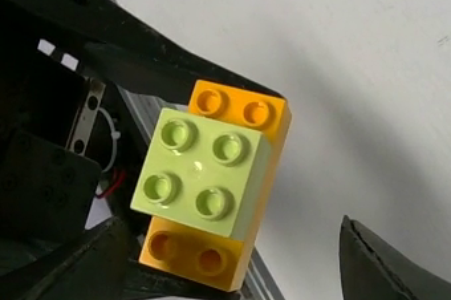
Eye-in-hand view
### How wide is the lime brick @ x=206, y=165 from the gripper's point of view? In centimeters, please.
3.5 centimeters

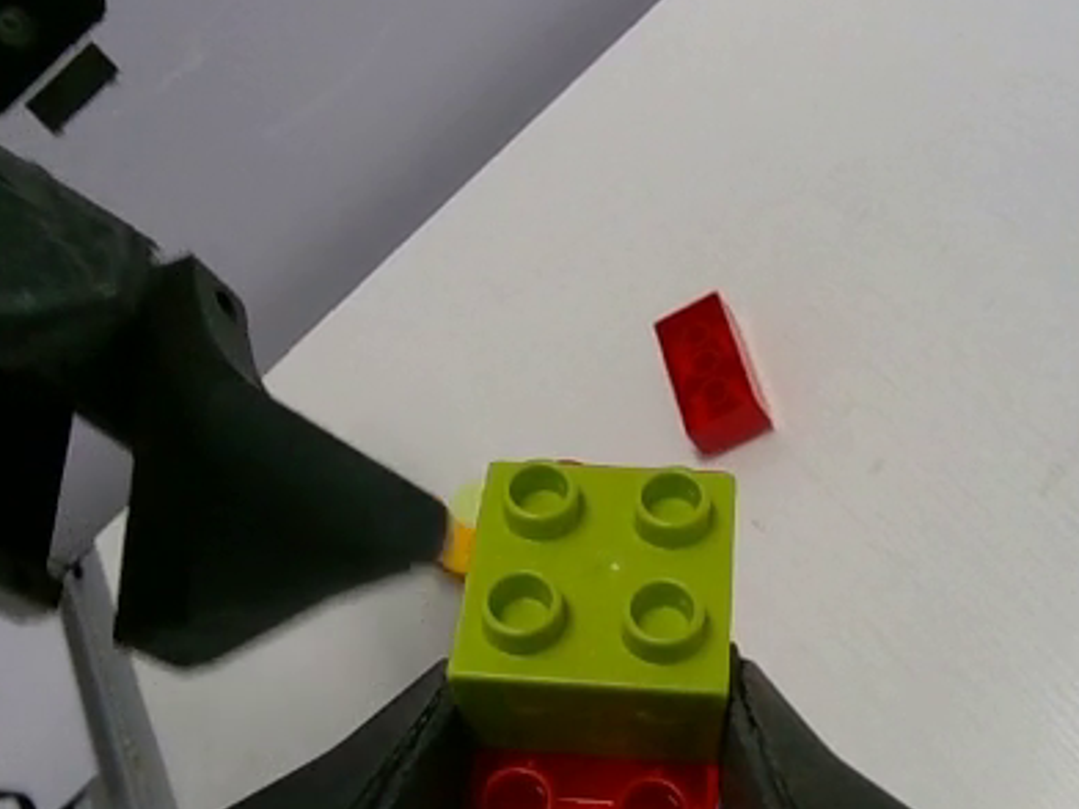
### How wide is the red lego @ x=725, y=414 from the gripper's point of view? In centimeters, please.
3.1 centimeters

